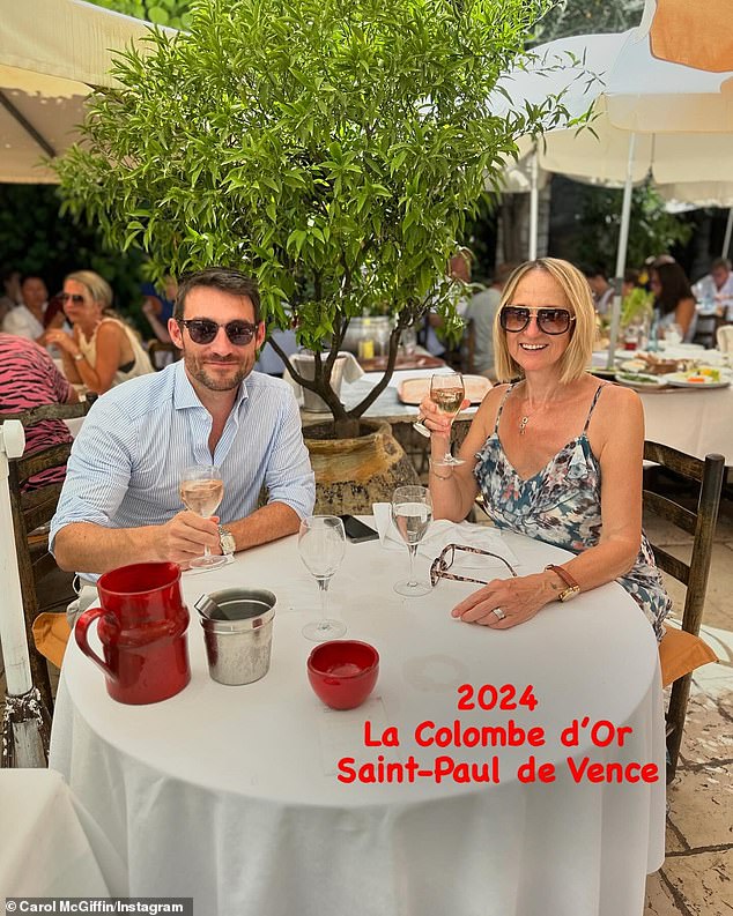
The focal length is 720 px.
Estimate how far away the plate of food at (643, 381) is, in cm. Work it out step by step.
Opposite edges: (615, 380), (666, 383)
True size ≈ 31.5 cm
Size in the image = √((666 − 615)² + (383 − 380)²) = 51 px
Distance from the camera = focal length × true size ÷ size in the image = 720 × 31.5 ÷ 51 = 444.7 cm
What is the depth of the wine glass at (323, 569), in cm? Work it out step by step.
Opposite edges: (321, 515), (321, 642)
True size ≈ 26.7 cm
Size in the image = 642 − 515 = 127 px
Distance from the camera = focal length × true size ÷ size in the image = 720 × 26.7 ÷ 127 = 151.4 cm
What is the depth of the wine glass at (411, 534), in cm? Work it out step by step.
Opposite edges: (410, 485), (410, 597)
True size ≈ 26.4 cm
Size in the image = 597 − 485 = 112 px
Distance from the camera = focal length × true size ÷ size in the image = 720 × 26.4 ÷ 112 = 169.7 cm
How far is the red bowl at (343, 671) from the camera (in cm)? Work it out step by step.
Opposite edges: (306, 672), (379, 672)
True size ≈ 12.7 cm
Size in the image = 379 − 306 = 73 px
Distance from the camera = focal length × true size ÷ size in the image = 720 × 12.7 ÷ 73 = 125.3 cm
